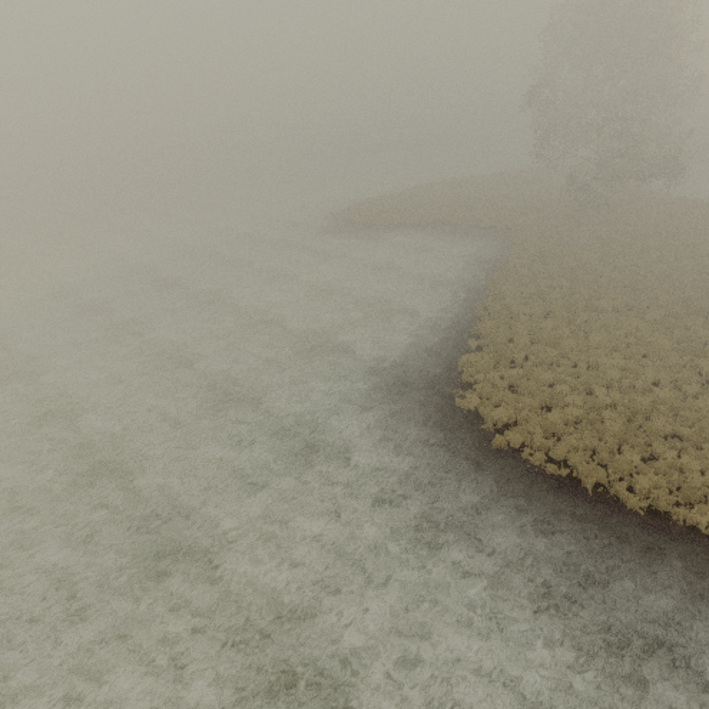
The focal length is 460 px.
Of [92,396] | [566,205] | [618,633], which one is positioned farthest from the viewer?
[566,205]

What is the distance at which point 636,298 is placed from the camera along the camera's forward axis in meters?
22.5

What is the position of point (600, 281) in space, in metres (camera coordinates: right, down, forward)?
(14.30, -4.26, 25.33)

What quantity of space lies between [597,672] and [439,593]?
3613mm

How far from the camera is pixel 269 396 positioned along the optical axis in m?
19.5

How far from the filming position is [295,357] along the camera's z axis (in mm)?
22007

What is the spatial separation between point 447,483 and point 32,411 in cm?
1752

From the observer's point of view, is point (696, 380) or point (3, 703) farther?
point (696, 380)

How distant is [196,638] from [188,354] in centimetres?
1442

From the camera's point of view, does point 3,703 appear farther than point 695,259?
No

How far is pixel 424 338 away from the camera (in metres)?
22.2

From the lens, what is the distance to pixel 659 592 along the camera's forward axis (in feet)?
34.8

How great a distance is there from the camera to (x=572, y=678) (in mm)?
9522

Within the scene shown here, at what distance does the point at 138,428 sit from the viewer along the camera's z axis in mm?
18606

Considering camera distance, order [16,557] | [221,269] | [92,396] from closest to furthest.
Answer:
[16,557] < [92,396] < [221,269]

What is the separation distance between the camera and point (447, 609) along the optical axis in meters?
11.1

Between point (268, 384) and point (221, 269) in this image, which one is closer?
point (268, 384)

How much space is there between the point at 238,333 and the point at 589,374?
17.2m

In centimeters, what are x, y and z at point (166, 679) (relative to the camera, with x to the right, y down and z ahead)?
(-404, 707, 1074)

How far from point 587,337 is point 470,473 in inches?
402

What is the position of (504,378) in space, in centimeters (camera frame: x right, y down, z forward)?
(609, 95, 1806)
